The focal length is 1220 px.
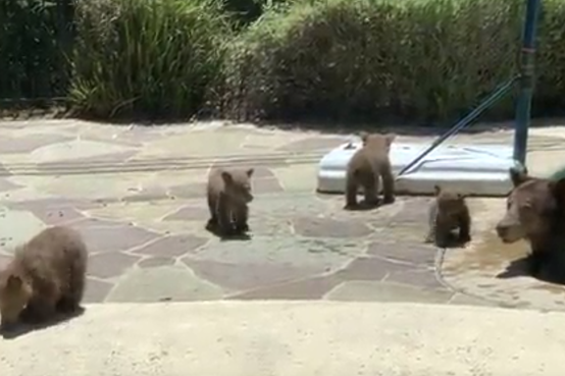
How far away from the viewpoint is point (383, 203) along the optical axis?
7.63 meters

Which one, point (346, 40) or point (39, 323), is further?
point (346, 40)

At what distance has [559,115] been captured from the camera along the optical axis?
10.8 meters

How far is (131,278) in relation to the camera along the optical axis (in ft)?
20.0

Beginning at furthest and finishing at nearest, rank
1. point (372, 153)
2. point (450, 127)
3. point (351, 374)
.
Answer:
point (450, 127) > point (372, 153) > point (351, 374)

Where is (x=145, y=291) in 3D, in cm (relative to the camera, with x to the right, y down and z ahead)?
(-66, 50, 589)

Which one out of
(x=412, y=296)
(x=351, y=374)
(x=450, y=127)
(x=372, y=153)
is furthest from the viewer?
(x=450, y=127)

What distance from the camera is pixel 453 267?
20.4 feet

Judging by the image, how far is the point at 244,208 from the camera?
6854 millimetres

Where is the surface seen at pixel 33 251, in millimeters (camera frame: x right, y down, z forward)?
(-1084, 275, 5282)

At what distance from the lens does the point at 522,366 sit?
433cm

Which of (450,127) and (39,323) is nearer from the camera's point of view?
(39,323)

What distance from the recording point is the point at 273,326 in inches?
187

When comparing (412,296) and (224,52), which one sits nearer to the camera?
(412,296)

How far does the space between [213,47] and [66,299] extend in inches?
239

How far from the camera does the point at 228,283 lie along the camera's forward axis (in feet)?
19.7

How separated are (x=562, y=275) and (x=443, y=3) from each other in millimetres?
4601

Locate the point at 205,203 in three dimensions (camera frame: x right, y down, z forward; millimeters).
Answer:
(-488, 97, 7700)

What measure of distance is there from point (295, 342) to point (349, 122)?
6.04 metres

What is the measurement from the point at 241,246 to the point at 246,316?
179 centimetres

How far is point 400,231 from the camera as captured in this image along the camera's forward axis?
7.00 meters

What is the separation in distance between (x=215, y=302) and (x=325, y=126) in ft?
16.8

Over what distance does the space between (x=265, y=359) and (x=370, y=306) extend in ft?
2.69
